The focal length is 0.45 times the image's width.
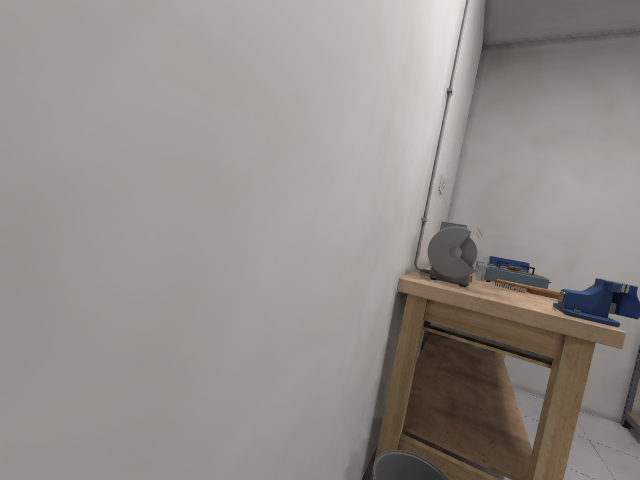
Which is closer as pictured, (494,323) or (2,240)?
(2,240)

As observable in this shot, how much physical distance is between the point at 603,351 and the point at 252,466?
8.649 feet

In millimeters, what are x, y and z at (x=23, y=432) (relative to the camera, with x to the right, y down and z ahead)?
(-170, 110, 172)

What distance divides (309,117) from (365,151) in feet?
0.71

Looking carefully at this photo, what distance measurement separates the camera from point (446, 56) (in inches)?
44.07

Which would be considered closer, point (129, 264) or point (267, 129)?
point (129, 264)

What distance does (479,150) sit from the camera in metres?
2.41

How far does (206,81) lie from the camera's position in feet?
0.77

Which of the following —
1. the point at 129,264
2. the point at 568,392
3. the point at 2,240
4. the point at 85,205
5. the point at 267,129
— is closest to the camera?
the point at 2,240

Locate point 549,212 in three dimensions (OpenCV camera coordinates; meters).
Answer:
(1.681, -0.201, 2.192)

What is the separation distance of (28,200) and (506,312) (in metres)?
1.10

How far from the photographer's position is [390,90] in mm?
628

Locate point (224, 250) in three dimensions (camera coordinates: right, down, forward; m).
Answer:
(-0.091, 0.010, 0.286)

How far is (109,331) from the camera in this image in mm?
204

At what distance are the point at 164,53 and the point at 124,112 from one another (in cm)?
5.2

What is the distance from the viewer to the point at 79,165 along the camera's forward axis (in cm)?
17.2

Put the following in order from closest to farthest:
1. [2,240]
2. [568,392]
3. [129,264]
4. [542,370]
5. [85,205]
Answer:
[2,240], [85,205], [129,264], [568,392], [542,370]

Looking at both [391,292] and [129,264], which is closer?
[129,264]

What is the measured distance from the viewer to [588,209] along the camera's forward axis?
2.09 m

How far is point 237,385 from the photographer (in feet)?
1.13

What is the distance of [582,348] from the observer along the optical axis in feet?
2.87

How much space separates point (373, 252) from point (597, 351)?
2323mm

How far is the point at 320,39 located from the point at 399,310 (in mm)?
1074
